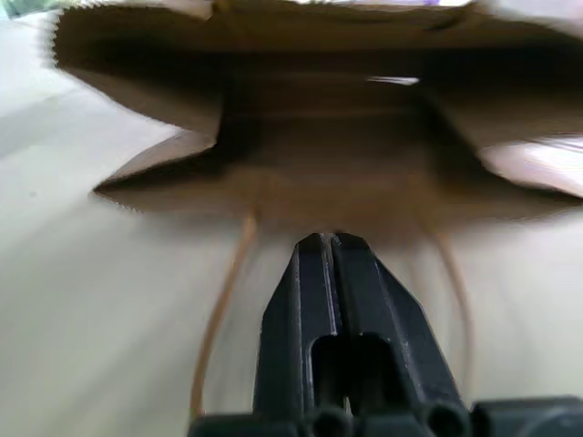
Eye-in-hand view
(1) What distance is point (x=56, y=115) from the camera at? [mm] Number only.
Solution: 264
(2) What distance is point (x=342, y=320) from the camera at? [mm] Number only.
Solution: 65
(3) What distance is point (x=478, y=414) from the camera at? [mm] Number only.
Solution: 50
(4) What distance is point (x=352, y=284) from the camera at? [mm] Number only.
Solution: 68
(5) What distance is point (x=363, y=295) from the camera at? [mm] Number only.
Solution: 66
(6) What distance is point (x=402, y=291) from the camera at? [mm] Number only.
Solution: 69
